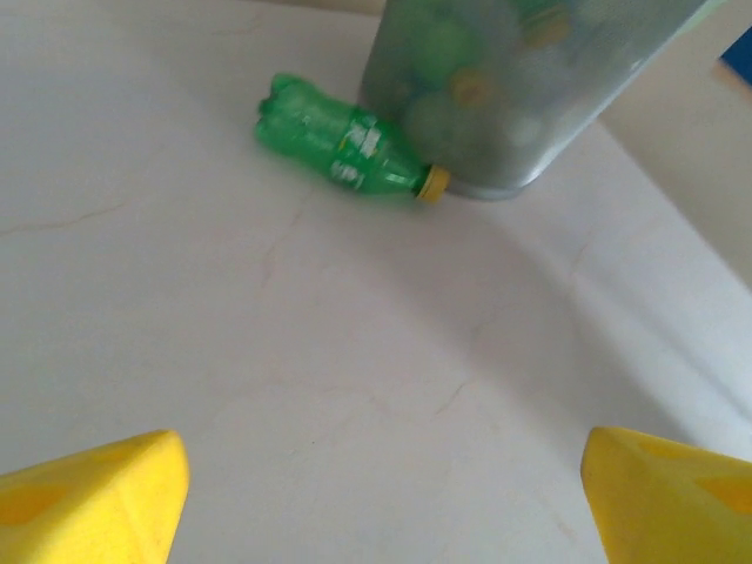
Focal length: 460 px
Relative to the claw's center line in the wrist camera, how far up or down is the green bottle seen at <361, 152>?
up by 7 mm
distance camera the green bottle seen at <361, 152>
358 mm
How should I move, left or right, to get my gripper in line with the green bottle seen at <361, 152>?
left
